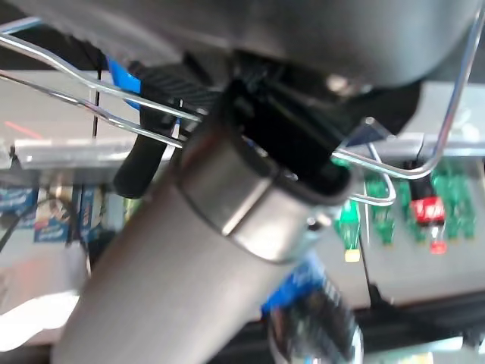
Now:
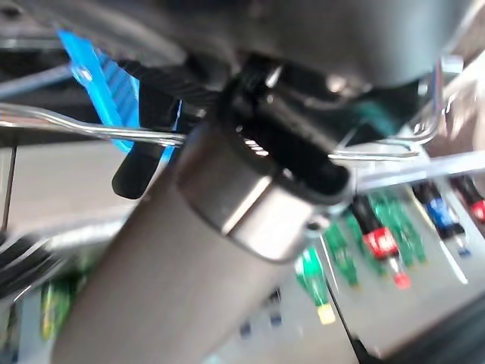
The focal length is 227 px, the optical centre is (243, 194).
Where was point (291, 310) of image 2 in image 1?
[320, 250]
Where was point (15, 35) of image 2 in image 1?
out of view
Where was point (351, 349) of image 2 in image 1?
[367, 293]
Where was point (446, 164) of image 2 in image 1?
out of view
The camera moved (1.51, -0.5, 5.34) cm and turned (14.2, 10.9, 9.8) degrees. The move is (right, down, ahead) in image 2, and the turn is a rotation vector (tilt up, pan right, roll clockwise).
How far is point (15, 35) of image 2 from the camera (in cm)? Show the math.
In image 1: out of view, so can't triangulate
Depth ≈ 39.6 cm
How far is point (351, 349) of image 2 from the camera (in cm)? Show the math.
In image 1: (367, 293)
Lens distortion: small
With the camera's turn undone = (367, 293) rotated by (-14.2, -10.9, -9.8) degrees = (348, 334)
Parallax in y = 334 - 349 = -15 px
Pixels from centre = 334 - 194 = 140 px
Depth = (focal length * move down - pixels from centre * move ahead) / parallax = (227 * (-0.5) - 140 * 5.34) / (-15) = (-113.5 - 747.6) / (-15) = -861.1 / (-15) = 57.4 cm
